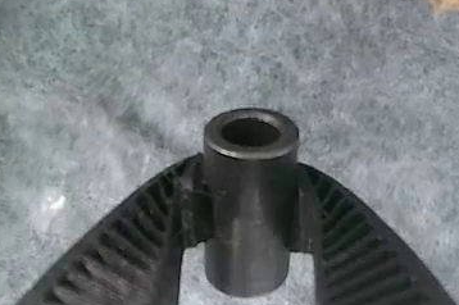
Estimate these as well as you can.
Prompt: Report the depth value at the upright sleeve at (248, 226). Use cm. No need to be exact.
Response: The depth is 11 centimetres.

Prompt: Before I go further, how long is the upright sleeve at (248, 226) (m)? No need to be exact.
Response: Around 0.04 metres, longest side.

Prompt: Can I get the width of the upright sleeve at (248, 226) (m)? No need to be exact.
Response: Approximately 0.03 metres.

